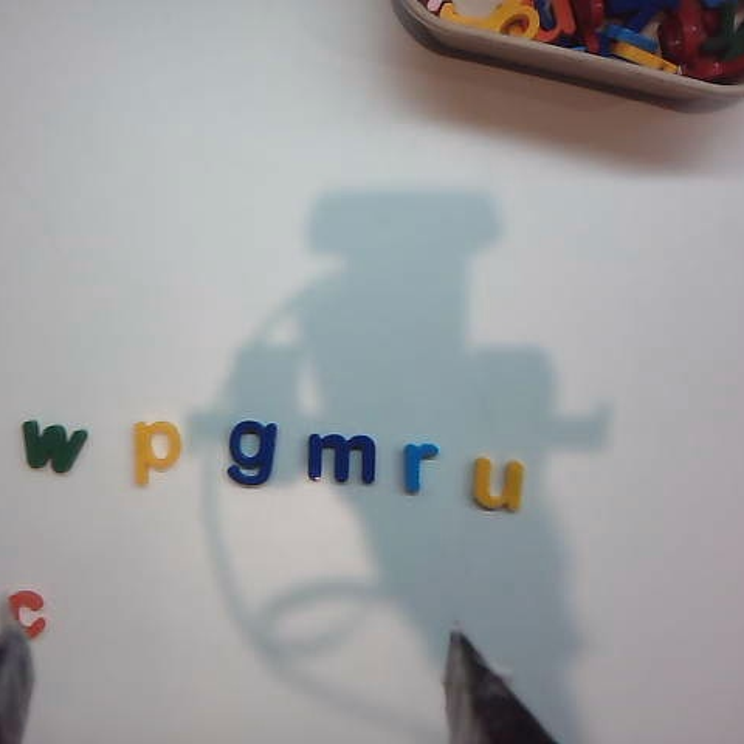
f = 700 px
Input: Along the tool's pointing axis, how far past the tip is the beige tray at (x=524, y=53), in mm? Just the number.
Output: 282
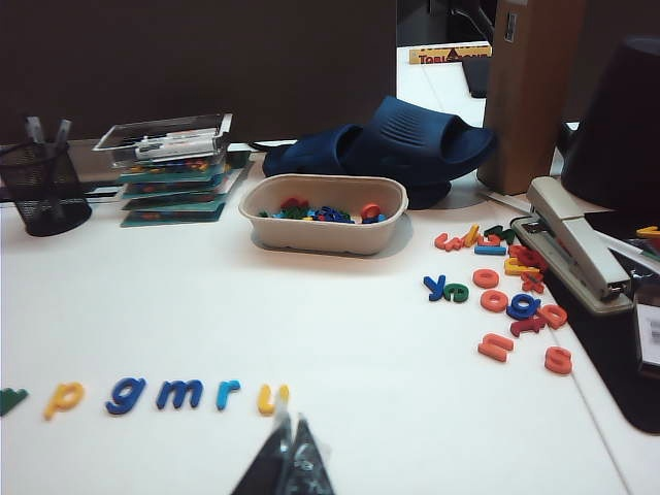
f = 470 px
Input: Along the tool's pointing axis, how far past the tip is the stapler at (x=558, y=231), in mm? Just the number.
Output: 341
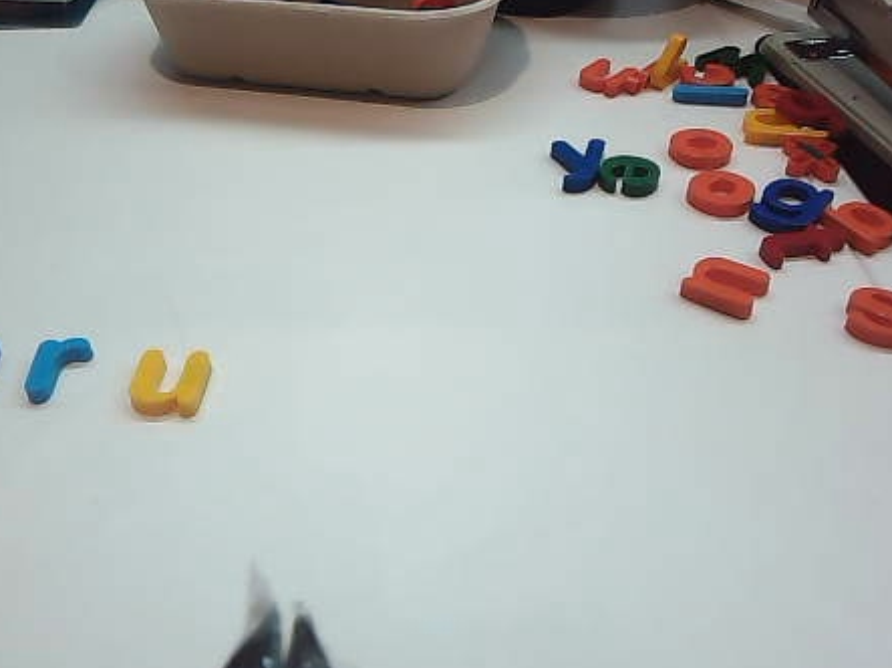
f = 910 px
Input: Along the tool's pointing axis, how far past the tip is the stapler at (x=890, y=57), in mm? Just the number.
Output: 304
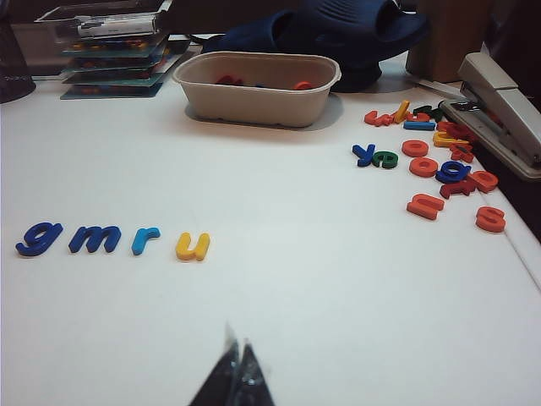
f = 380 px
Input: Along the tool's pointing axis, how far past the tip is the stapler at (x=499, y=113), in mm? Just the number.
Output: 297
